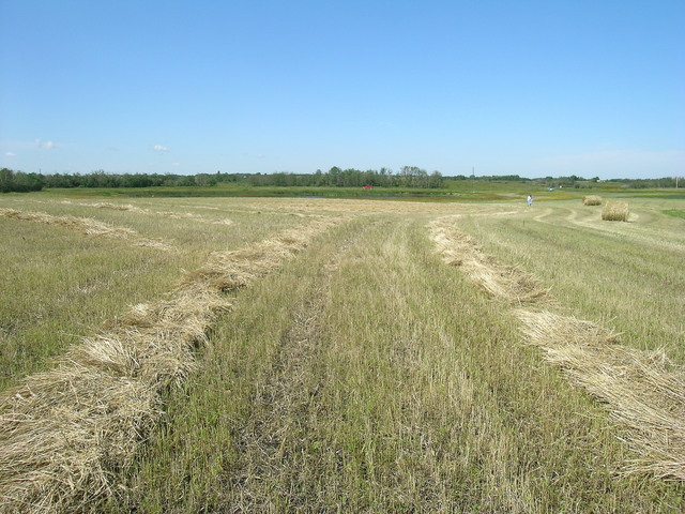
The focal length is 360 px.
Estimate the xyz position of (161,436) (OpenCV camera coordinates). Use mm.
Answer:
(-1642, 1623, 3238)

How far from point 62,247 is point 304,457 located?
40.3ft

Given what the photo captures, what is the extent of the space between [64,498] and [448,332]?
476cm

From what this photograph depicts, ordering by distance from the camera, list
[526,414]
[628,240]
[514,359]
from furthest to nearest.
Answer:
[628,240]
[514,359]
[526,414]

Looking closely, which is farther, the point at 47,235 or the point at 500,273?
the point at 47,235

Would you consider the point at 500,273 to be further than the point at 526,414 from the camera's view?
Yes

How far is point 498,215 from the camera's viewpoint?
113 feet

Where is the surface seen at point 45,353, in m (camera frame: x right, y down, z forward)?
(-3.75, 1.22, 4.52)

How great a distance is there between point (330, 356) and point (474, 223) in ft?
74.8

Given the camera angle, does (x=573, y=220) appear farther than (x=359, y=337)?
Yes

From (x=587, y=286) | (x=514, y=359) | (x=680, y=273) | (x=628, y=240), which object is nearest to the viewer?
(x=514, y=359)

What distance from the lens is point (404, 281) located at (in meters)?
8.62

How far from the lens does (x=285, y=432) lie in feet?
11.0

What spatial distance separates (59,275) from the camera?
7922 mm

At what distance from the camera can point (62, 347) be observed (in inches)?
185

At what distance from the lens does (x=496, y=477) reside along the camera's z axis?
2859 millimetres

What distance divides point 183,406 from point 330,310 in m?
3.29

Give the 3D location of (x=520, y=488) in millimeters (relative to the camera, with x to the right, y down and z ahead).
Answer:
(1382, 1797, 2773)

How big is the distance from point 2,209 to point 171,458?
26736 millimetres

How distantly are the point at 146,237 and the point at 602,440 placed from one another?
15245mm

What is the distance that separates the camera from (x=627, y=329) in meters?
5.86

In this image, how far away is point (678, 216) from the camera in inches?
1239

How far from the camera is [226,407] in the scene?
364 centimetres
